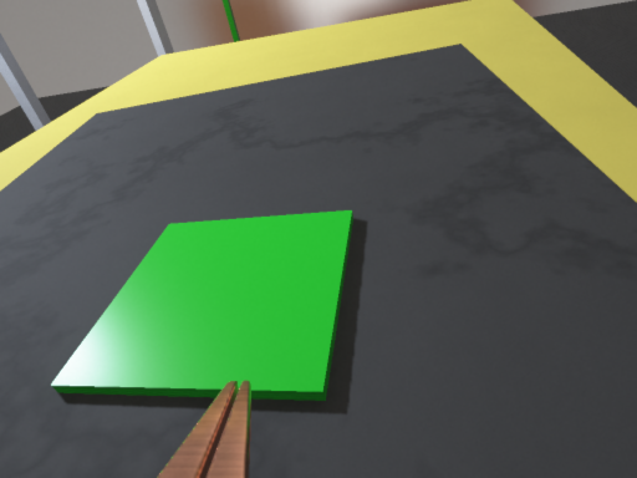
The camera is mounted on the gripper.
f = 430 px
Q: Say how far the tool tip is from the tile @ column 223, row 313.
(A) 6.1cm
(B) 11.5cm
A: (A) 6.1cm
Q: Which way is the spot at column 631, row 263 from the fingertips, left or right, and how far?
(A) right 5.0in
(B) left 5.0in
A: (A) right 5.0in
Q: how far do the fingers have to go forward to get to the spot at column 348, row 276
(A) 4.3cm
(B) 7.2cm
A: (B) 7.2cm
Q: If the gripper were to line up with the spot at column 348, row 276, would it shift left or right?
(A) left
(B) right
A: (B) right
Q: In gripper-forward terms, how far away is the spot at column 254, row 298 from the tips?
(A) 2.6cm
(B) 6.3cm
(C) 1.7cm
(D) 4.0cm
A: (B) 6.3cm
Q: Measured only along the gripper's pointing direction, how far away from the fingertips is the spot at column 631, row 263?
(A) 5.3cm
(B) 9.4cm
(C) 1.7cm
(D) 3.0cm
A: (A) 5.3cm
